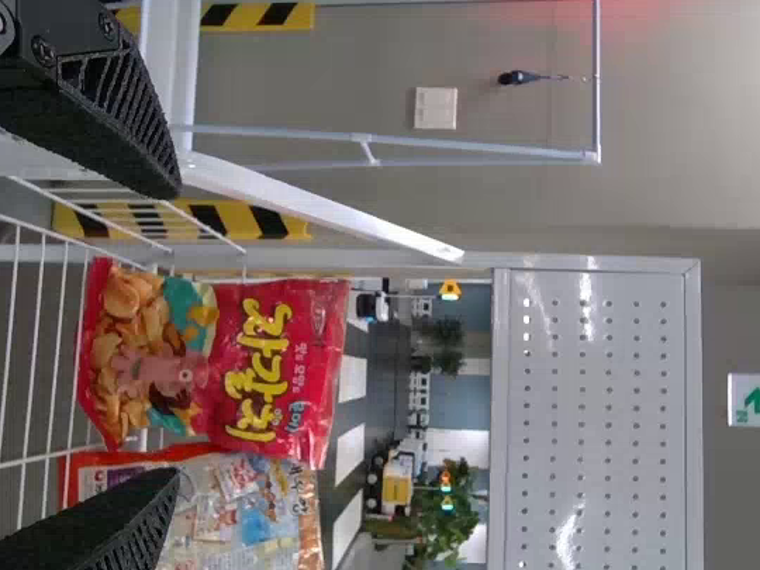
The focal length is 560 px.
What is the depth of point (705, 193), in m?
1.481
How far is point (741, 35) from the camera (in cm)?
149.6
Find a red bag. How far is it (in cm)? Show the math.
Location: (228, 362)
Edge pixels: (81, 352), (337, 375)
Span in pixels = sqrt((337 - 81)^2 + (375 - 352)^2) = 257 px
Actual span: about 21.4 cm
Distance from the camera = focal length * actual span / span in pixels = 560 * 21.4 / 257 = 46.6 cm
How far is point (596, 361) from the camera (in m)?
0.512
